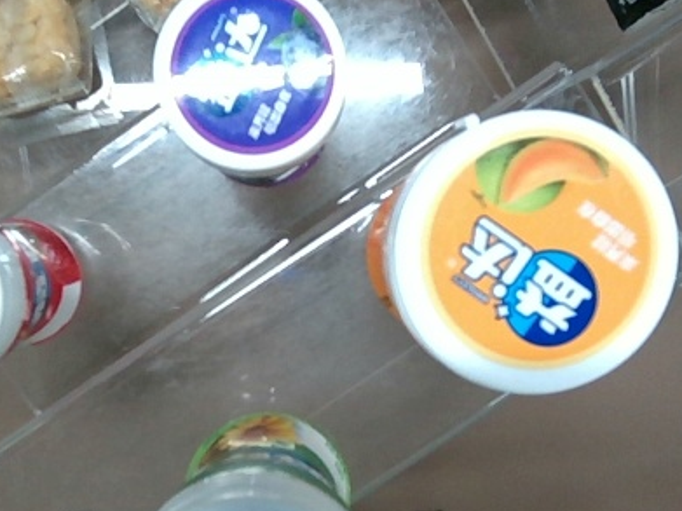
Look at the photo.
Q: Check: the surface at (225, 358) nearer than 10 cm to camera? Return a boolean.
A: False
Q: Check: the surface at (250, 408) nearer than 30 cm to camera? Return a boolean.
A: True
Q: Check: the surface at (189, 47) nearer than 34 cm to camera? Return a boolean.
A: True
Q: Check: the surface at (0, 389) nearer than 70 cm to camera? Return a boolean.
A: True
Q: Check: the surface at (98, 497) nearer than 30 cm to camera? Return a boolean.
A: True
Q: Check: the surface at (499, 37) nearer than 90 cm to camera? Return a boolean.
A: True
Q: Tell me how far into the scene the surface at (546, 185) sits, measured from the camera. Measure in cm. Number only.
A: 13
